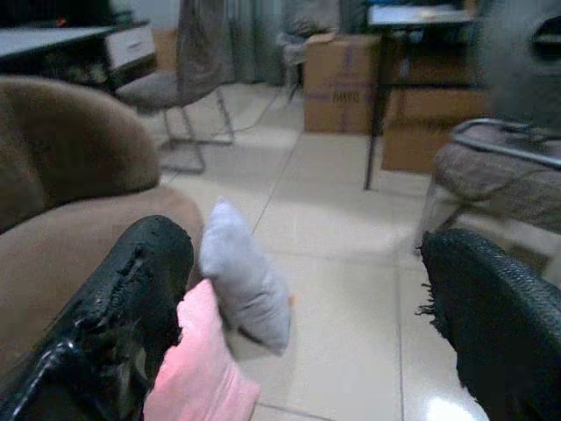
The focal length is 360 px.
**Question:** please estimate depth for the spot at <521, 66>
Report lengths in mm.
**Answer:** 909 mm

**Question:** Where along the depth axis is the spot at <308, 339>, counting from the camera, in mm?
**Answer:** 1011 mm

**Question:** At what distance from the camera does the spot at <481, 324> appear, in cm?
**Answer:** 7.7 cm

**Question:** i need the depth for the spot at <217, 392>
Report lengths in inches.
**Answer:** 28.2 in

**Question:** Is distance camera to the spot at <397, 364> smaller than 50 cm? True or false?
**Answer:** false

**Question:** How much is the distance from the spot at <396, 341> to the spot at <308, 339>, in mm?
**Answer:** 244 mm

